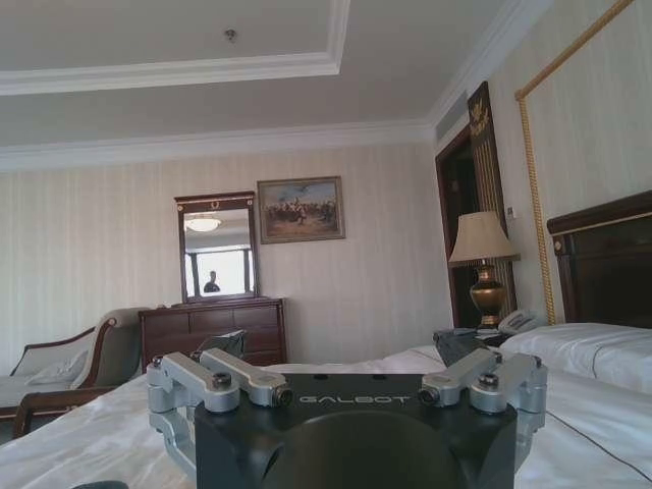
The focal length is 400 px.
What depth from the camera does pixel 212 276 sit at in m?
3.595

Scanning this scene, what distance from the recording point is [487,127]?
2696 mm

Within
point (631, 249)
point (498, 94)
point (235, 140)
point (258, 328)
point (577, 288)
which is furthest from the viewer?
point (235, 140)

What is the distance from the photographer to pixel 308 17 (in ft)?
8.009

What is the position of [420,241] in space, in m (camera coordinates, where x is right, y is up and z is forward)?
(0.922, 0.049, 3.735)

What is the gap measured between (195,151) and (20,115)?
1330 mm

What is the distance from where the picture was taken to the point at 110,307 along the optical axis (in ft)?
11.651

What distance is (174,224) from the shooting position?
144.08 inches

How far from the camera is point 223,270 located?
360.7 centimetres

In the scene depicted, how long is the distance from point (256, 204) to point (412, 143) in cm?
160.5

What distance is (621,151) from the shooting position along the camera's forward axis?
63.39 inches

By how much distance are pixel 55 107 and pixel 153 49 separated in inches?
39.63

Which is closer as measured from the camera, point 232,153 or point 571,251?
point 571,251

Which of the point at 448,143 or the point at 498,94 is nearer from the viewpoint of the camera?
the point at 498,94

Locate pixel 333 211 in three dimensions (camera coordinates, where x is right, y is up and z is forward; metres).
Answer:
(0.112, 0.335, 3.734)

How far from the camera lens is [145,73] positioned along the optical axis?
2776mm

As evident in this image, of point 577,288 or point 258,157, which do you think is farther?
point 258,157

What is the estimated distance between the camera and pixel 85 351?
289.9cm

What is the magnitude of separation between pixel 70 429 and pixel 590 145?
7.301 ft

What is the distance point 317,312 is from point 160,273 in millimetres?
1465

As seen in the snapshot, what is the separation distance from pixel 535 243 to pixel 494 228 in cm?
23.5

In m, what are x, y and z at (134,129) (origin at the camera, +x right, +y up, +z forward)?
(-1.628, 1.025, 3.454)

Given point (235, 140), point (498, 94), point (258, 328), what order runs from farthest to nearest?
point (235, 140)
point (258, 328)
point (498, 94)
